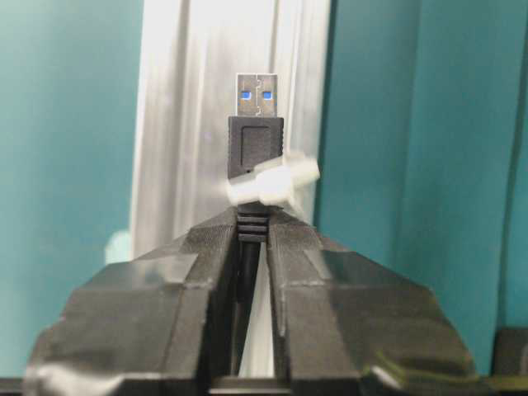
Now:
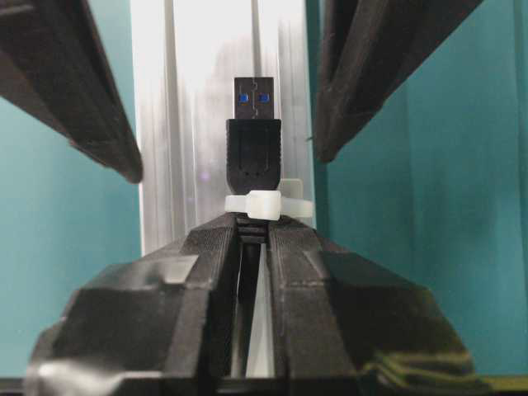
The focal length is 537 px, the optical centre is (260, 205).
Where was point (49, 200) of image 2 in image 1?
[34, 140]
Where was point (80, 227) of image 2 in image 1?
[65, 173]
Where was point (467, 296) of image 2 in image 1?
[442, 291]
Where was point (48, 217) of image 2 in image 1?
[31, 158]
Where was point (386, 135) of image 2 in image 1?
[389, 123]
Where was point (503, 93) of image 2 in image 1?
[506, 98]
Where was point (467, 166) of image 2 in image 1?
[461, 164]
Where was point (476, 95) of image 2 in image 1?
[481, 95]
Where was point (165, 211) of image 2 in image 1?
[160, 169]
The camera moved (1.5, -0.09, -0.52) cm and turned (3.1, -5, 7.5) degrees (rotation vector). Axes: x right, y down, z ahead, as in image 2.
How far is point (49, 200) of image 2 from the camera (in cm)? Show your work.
Match in image 1: (34, 140)
Lens distortion: small
With the camera's turn undone = (34, 140) rotated by (-3.1, 5, -7.5) degrees = (84, 197)
Parallax in x = 84 - 49 = 35 px
Pixels from centre = 84 - 260 = -176 px
Depth = (focal length × move right - pixels from centre × move ahead) / parallax = (537 × 1.5 - (-176) × (-0.52)) / 35 = (805.5 - 91.52) / 35 = 713.98 / 35 = 20.4 cm
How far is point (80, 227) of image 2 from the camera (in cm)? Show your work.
Match in image 1: (65, 173)
Lens distortion: small
With the camera's turn undone = (65, 173) rotated by (-3.1, 5, -7.5) degrees = (116, 224)
Parallax in x = 116 - 80 = 36 px
Pixels from centre = 116 - 260 = -144 px
Depth = (focal length × move right - pixels from centre × move ahead) / parallax = (537 × 1.5 - (-144) × (-0.52)) / 36 = (805.5 - 74.88) / 36 = 730.62 / 36 = 20.3 cm
